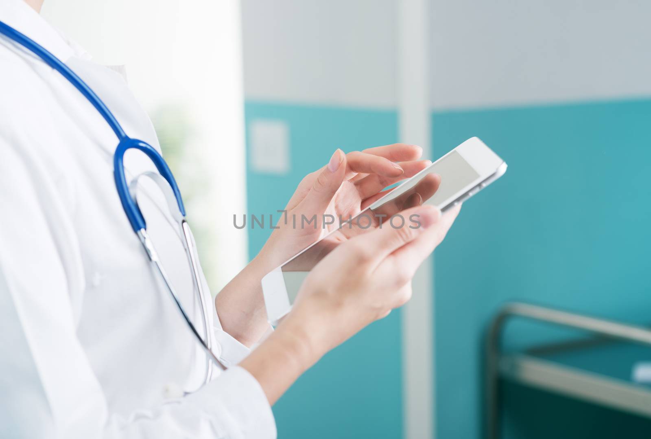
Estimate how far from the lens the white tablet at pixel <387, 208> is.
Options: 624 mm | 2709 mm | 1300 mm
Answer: 624 mm
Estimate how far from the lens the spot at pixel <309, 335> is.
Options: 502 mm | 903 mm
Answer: 502 mm
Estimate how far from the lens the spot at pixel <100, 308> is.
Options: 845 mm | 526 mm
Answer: 526 mm
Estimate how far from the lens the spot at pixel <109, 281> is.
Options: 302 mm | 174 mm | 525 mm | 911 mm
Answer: 525 mm
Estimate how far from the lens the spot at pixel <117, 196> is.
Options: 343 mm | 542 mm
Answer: 542 mm
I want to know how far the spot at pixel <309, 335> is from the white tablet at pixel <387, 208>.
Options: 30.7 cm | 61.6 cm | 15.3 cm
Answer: 15.3 cm
